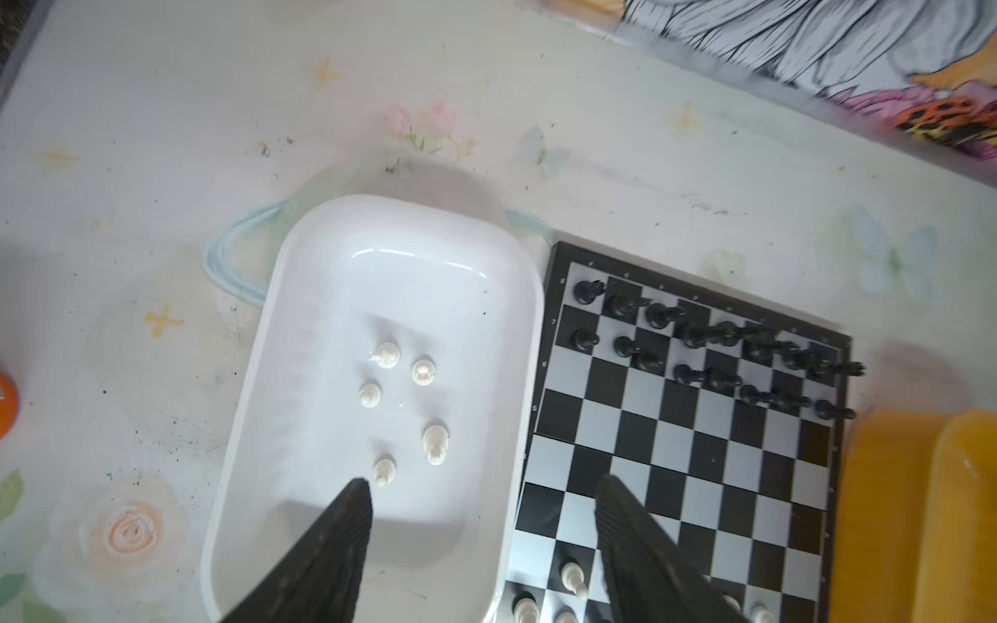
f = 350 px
1. Would rotating the camera to the left push the board @ [728, 468] further from the centre of view?
Yes
2. To slide the yellow tray @ [898, 489] toward the centre of the photo, which side of it should you push on, right or left?
Right
